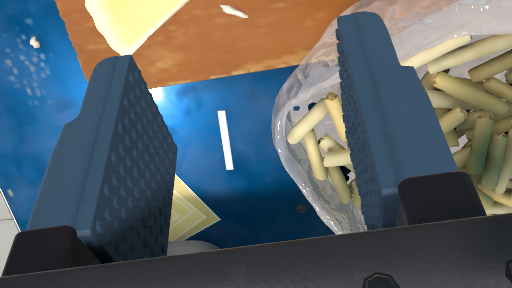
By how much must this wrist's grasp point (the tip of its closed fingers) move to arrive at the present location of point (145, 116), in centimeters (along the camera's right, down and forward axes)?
(-2.6, 0.8, -1.0)

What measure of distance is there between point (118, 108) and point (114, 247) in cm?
3.1

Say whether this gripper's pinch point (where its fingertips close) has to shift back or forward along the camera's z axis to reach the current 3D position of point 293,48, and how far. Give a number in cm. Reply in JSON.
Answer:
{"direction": "forward", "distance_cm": 19.1}

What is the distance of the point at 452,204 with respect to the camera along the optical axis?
0.073 metres

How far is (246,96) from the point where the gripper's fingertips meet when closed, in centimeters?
23.4

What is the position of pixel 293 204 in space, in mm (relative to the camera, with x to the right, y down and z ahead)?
(33, 53, 418)

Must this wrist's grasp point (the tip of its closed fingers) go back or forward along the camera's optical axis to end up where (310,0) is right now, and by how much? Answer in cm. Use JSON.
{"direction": "forward", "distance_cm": 17.3}

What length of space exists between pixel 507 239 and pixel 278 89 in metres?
0.303

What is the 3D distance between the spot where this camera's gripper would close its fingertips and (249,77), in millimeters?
227

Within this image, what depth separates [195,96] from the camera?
36.5cm

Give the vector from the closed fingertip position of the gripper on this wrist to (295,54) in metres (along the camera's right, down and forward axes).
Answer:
(0.029, -0.046, 0.193)

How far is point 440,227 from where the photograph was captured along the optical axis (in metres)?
0.065

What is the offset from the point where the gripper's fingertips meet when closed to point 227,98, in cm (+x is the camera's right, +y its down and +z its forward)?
(-1.9, -2.0, 23.5)

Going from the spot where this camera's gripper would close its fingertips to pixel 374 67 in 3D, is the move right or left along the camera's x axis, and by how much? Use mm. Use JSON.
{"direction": "right", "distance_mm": 27}

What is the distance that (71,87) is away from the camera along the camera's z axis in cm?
36.4

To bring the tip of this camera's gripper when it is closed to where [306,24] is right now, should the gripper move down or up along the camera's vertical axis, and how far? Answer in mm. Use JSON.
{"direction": "up", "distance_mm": 64}

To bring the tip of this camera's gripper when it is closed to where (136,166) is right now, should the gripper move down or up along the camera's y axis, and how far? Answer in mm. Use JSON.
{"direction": "down", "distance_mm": 20}

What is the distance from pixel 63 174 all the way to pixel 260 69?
24.6 centimetres

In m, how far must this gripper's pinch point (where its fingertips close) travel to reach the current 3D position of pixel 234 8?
0.192

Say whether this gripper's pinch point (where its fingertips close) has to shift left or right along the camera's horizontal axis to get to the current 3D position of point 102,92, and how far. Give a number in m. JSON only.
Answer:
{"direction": "left", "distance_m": 0.033}
